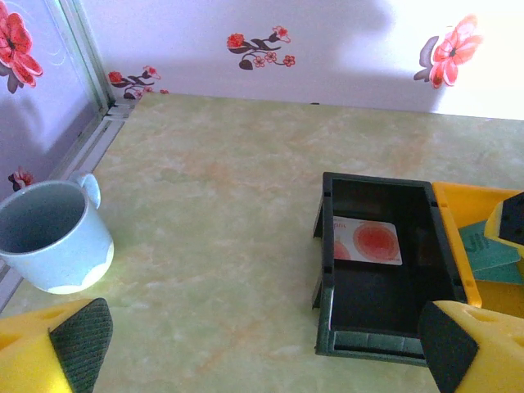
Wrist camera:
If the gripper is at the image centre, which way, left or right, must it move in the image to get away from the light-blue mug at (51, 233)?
right
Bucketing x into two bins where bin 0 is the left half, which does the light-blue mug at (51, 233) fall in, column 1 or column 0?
column 0
